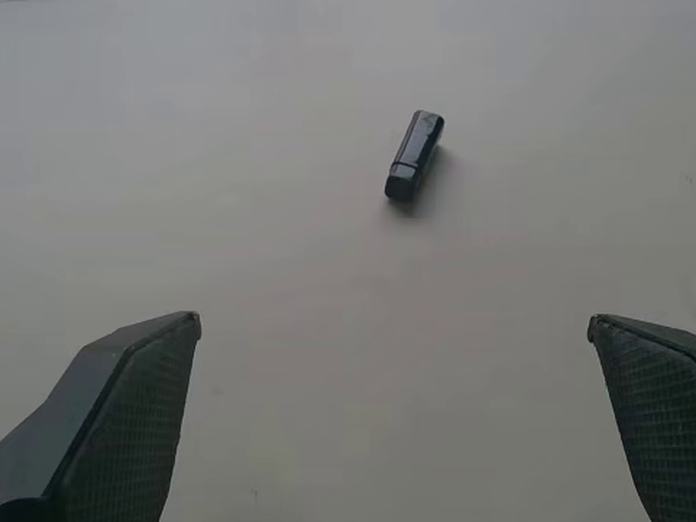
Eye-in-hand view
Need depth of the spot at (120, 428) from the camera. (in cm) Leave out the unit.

7

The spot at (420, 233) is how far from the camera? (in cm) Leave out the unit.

16

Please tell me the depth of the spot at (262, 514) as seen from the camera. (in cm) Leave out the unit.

9

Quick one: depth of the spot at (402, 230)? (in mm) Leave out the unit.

164

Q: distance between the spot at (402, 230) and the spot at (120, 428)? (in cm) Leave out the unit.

11

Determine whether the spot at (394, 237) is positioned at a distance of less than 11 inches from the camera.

Yes

